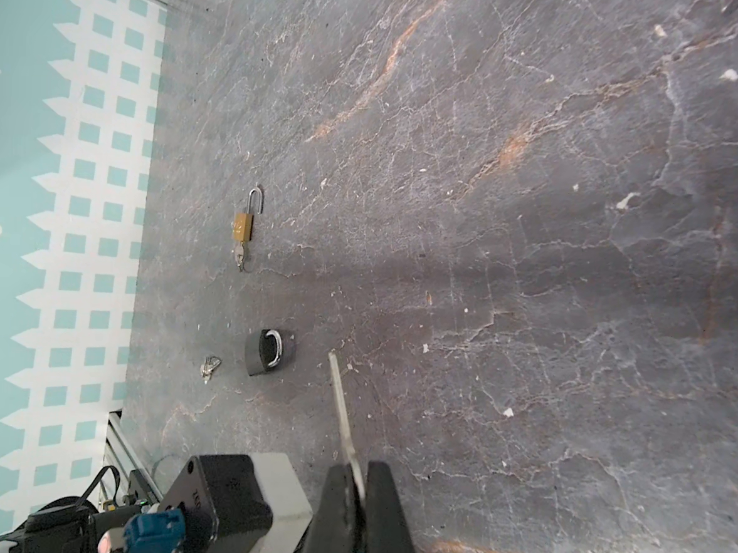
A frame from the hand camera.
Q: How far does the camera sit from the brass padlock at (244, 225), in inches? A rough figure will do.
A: I'd estimate 15 in.
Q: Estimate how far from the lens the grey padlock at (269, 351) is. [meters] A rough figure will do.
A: 0.34 m.
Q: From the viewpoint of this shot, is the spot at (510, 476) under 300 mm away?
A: Yep.
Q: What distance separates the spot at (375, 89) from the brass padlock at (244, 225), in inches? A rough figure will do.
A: Around 7 in, point to point.
